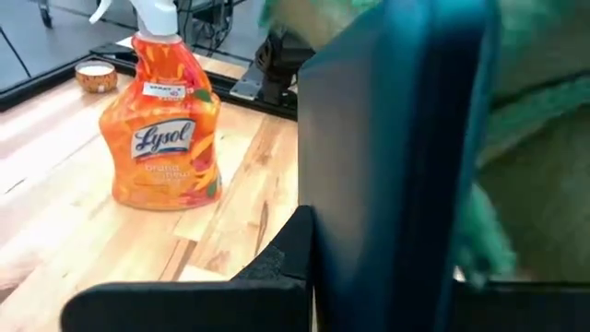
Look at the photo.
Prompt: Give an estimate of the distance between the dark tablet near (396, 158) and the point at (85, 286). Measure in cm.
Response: 35.5 centimeters

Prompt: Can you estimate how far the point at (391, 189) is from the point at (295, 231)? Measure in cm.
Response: 4.0 centimeters

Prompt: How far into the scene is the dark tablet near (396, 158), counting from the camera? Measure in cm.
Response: 4.6 centimeters

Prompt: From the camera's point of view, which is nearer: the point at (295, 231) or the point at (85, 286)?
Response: the point at (295, 231)

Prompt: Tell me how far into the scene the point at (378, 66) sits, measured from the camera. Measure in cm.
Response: 4.9 centimeters

